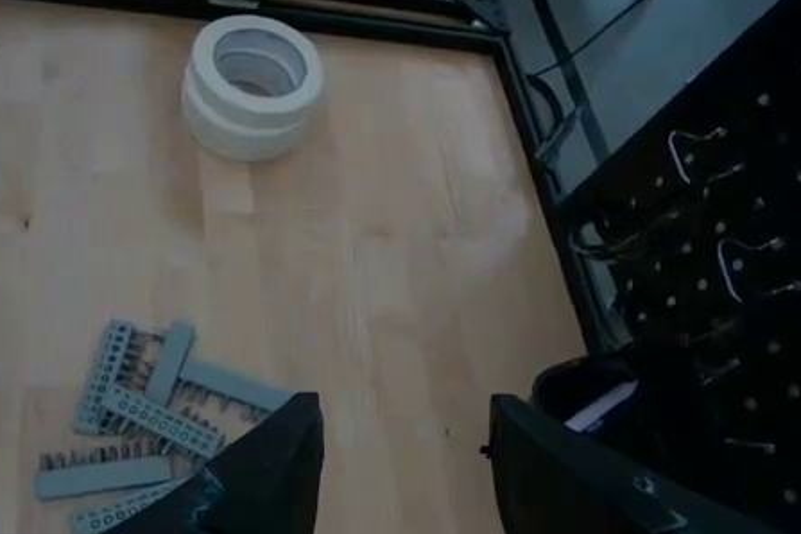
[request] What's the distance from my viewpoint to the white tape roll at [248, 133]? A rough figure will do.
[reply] around 49 centimetres
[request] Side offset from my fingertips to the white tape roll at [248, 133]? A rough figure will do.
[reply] left 10 centimetres
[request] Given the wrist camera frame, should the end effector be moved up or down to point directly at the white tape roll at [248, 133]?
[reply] up
